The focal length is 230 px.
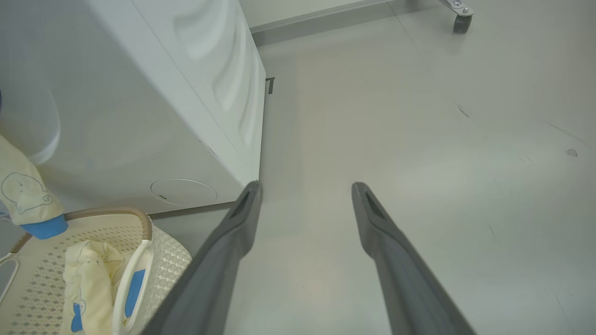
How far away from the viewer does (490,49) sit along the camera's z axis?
23.13 inches

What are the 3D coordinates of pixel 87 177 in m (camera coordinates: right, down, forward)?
(-0.339, -0.014, 0.359)

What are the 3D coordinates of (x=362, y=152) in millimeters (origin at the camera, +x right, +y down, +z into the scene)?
(142, -73, 500)

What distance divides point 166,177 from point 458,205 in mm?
495

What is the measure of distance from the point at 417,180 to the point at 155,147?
444 millimetres

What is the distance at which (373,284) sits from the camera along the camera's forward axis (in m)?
0.350

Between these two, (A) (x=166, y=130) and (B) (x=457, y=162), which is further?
(B) (x=457, y=162)

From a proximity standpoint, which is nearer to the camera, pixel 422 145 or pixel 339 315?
pixel 339 315

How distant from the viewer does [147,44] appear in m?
0.224

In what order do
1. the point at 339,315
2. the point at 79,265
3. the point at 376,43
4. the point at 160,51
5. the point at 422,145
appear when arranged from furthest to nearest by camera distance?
1. the point at 376,43
2. the point at 422,145
3. the point at 79,265
4. the point at 339,315
5. the point at 160,51

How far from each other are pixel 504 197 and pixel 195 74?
1.714 feet

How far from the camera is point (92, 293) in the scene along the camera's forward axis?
0.355 metres

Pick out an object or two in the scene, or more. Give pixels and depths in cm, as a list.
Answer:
- basket (139, 218): 32.9 cm
- caster wheel (462, 21): 62.2 cm

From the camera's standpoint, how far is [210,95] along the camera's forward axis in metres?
0.339

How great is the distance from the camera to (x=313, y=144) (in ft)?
1.795

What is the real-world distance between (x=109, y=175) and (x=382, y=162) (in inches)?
19.40

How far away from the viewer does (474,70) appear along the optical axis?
559mm

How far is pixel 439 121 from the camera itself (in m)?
0.498
